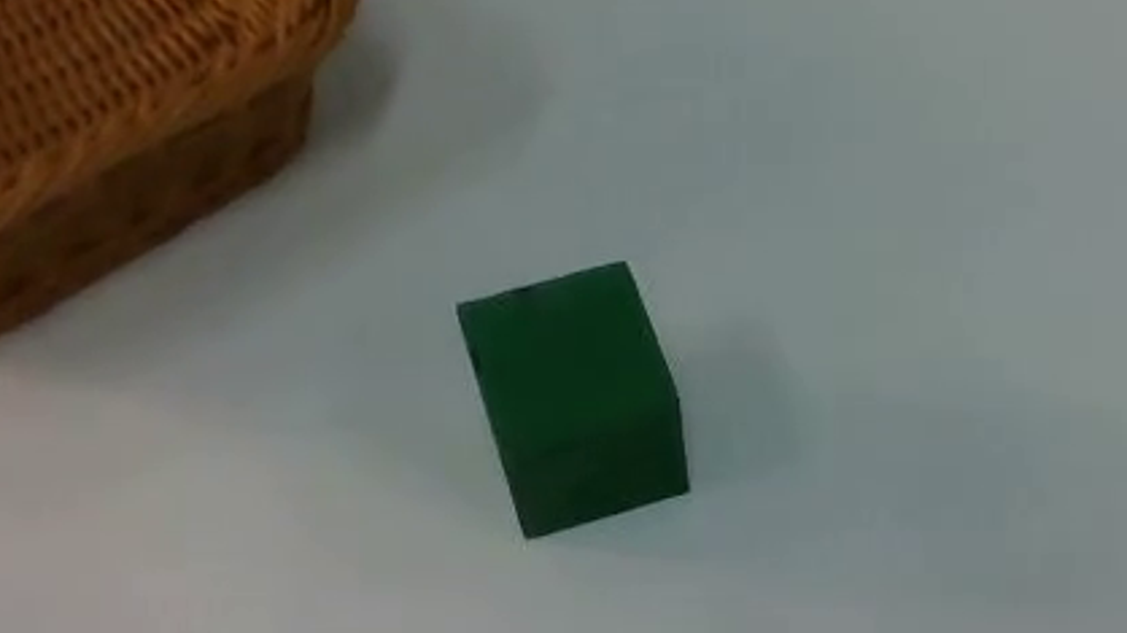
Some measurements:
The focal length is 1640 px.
(1) Is the basket at (119, 1) found to the left or right of the green cube at (575, 383) in this wrist-cam image?
Solution: left
(2) Image-space vertical direction needed to move the basket at (119, 1) onto the green cube at (575, 383): up or down?
Solution: down
(3) For grasp planning: is the width of the green cube at (575, 383) less than 3 centimetres?
Solution: no
